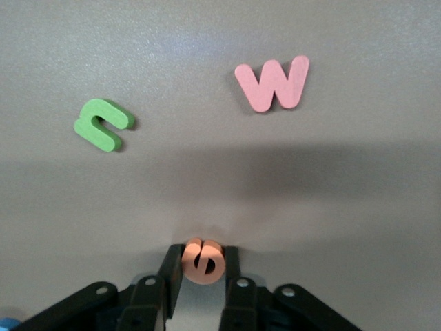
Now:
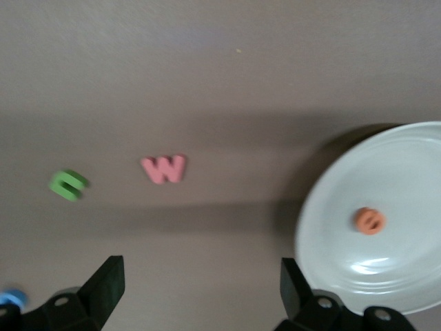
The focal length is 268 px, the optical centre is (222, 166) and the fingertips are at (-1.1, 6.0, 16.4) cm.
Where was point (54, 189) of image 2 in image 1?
[80, 130]
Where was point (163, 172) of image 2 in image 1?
[271, 89]
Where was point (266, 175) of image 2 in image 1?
out of view
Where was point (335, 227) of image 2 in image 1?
out of view
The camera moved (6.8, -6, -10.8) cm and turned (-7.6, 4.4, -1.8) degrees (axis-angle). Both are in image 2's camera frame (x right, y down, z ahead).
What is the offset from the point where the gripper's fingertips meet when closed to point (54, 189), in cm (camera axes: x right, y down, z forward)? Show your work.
In image 1: (80, 130)
Lens distortion: small
Corrected for the turn = (80, 130) rotated by (7.6, -4.4, 1.8) degrees = (50, 85)
Parallax in y = 85 − 189 = -104 px
Pixels from centre = 85 − 166 = -81 px
Depth = (focal length × move down − pixels from centre × move ahead) ÷ parallax = (268 × (-6) − (-81) × (-10.8)) ÷ (-104) = (-1608 − 874.8) ÷ (-104) = -2482.8 ÷ (-104) = 23.9 cm
Right of the camera ≈ -15.2 cm
Down from the camera ≈ 2.1 cm
From the fingertips = (right, down, depth) − fingertips = (-15.2, 2.1, 23.9) − (-1.1, 6.0, 16.4) = (-14.1, -3.9, 7.5) cm
Would the fingertips close on that exact spot? no
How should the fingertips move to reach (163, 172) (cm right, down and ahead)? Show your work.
In image 1: (271, 89)
Lens distortion: small
Corrected for the turn = (271, 89) rotated by (7.6, -4.4, 1.8) degrees = (255, 51)
Parallax in y = 51 − 172 = -121 px
Pixels from centre = 51 − 166 = -115 px
Depth = (focal length × move down − pixels from centre × move ahead) ÷ parallax = (268 × (-6) − (-115) × (-10.8)) ÷ (-121) = (-1608 − 1242) ÷ (-121) = -2850 ÷ (-121) = 23.6 cm
Right of the camera = (x − centre x) × depth ÷ focal length = (163 − 222) × 23.6 ÷ 268 = -5.2 cm
Down from the camera = (y − centre y) × depth ÷ focal length = (172 − 166) × 23.6 ÷ 268 = 0.5 cm
From the fingertips = (right, down, depth) − fingertips = (-5.2, 0.5, 23.6) − (-1.1, 6.0, 16.4) = (-4.1, -5.5, 7.2) cm
Would the fingertips close on that exact spot? no
